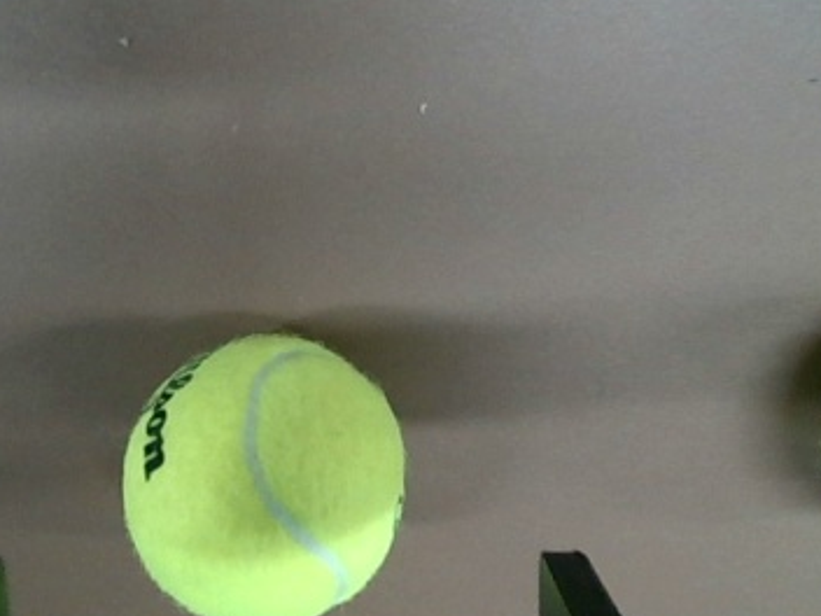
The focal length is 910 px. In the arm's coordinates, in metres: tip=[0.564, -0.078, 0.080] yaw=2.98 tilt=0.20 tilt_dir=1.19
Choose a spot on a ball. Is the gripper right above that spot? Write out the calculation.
Ball: at (264, 467)
Where the gripper would land: (285, 495)
Gap right in the image ≈ -0.005 m
Gap up in the image ≈ 0.004 m
Image right, in the arm's axes = (cos(yaw), sin(yaw)) = (cos(2.98), sin(2.98)) = (-0.987, 0.161)
Image up, in the arm's axes = (-sin(yaw), cos(yaw)) = (-0.161, -0.987)
Move = gap right * image right + gap up * image up = -0.005 * (-0.987, 0.161) + 0.004 * (-0.161, -0.987) = (0.004, -0.005) m
New position = tip + move = (0.564, -0.078) + (0.004, -0.005) = (0.568, -0.083) m
Length of the move = sqrt(0.004^2 + (-0.005)^2) = 0.006 m
Lined up (within 0.02 m)? 0.006 < 0.02, so yes
